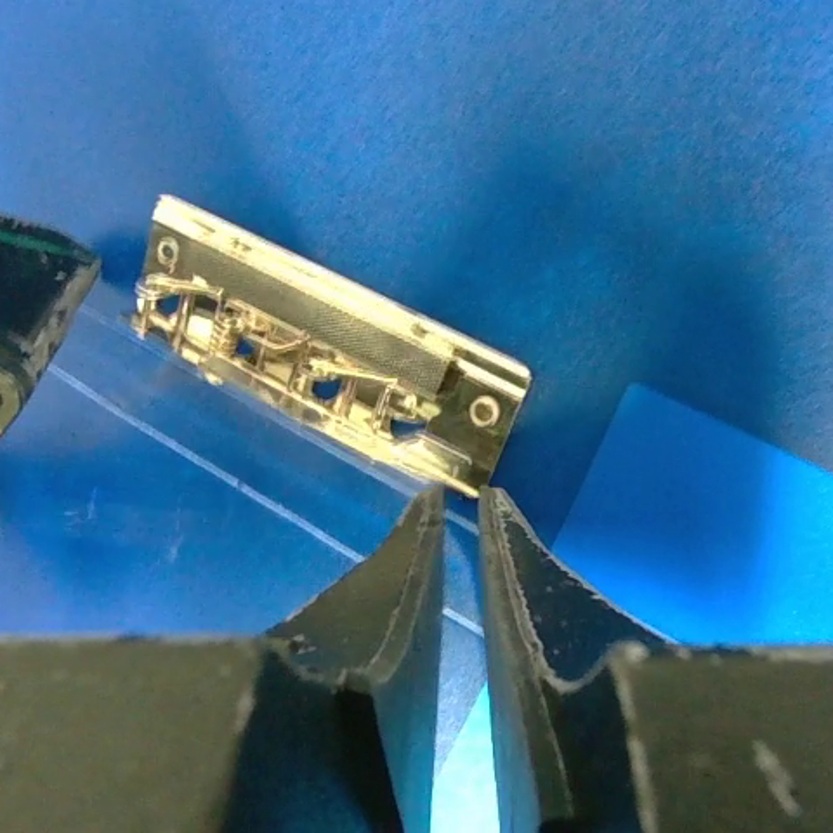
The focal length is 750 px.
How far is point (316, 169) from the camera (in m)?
0.160
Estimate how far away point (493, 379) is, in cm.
14.7
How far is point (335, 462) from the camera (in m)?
0.164
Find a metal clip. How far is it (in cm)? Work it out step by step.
Location: (282, 330)
Opposite edges: (288, 414), (351, 283)
Span in pixels = √((351 − 288)² + (414 − 283)²) = 145 px
Physical span ≈ 3.1 cm
Depth = focal length × physical span / span in pixels = 750 × 3.1 / 145 = 16.0 cm
